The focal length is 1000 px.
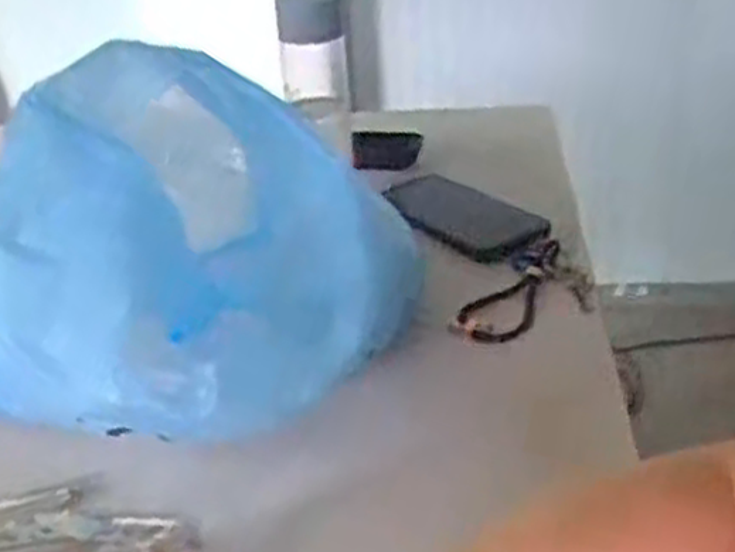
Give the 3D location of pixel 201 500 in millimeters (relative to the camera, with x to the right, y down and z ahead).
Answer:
(-94, 128, 569)

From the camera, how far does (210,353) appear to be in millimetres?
602

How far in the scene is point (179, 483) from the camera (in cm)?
57.5

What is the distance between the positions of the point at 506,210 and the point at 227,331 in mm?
371

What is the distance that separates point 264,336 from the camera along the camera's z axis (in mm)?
617

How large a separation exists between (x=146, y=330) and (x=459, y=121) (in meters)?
0.850

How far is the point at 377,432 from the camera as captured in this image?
632 mm

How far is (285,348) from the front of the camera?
0.621 metres

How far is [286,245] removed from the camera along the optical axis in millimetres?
631

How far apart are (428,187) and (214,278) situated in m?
0.317

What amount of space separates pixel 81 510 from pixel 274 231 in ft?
0.660

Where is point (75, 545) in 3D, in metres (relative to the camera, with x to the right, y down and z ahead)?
(-0.161, 0.148, 0.551)

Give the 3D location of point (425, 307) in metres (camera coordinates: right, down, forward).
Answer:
(0.042, 0.023, 0.726)

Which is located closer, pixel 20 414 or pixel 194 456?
pixel 194 456

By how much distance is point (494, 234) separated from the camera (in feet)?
2.874

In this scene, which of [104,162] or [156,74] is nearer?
[104,162]

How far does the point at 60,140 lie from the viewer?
649mm

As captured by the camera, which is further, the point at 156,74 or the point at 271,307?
the point at 156,74

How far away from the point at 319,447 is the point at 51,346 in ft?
0.557

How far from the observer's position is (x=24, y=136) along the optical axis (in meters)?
0.649

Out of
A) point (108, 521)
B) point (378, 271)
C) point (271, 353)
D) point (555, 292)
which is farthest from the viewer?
point (555, 292)

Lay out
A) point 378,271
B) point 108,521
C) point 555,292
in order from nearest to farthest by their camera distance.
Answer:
1. point 108,521
2. point 378,271
3. point 555,292
